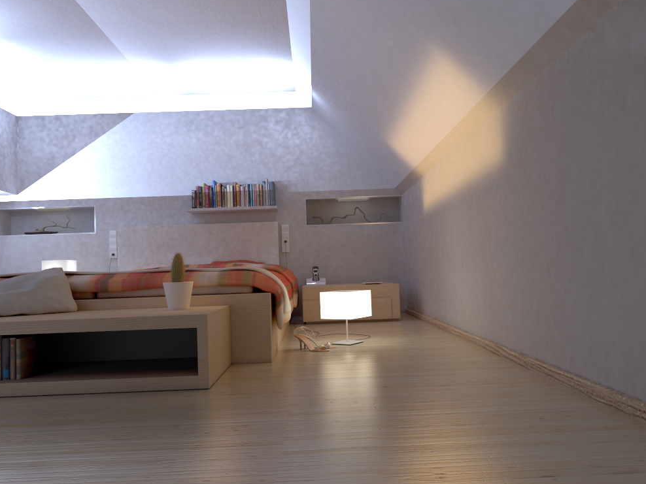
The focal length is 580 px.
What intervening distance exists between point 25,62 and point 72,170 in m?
1.30

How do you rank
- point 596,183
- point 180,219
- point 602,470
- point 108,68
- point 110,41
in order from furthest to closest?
point 180,219 > point 108,68 > point 110,41 > point 596,183 > point 602,470

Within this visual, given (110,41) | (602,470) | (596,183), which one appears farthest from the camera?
(110,41)

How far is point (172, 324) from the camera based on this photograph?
2378 mm

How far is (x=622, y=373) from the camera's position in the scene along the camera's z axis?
1.81m

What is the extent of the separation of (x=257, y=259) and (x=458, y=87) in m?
3.38

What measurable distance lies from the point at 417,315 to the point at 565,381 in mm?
3135

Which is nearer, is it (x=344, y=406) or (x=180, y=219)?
(x=344, y=406)

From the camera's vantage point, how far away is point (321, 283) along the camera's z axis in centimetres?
578

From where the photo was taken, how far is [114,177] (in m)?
6.08

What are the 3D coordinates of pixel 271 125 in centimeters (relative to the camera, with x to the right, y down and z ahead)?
(-55, -123, 613)

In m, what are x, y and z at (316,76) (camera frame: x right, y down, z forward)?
(-0.06, -1.44, 5.04)

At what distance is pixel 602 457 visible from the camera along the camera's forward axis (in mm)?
1368

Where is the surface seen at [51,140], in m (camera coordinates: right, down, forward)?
(-2.84, -1.07, 6.09)

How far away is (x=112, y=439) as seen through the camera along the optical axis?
66.3 inches

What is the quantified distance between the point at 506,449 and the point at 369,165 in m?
4.86

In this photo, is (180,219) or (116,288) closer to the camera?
(116,288)

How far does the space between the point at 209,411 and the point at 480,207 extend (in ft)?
6.46

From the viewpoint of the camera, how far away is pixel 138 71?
213 inches

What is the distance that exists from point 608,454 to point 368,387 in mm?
1026

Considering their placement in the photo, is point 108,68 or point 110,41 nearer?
point 110,41

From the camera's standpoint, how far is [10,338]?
96.5 inches

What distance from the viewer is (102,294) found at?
3147 millimetres
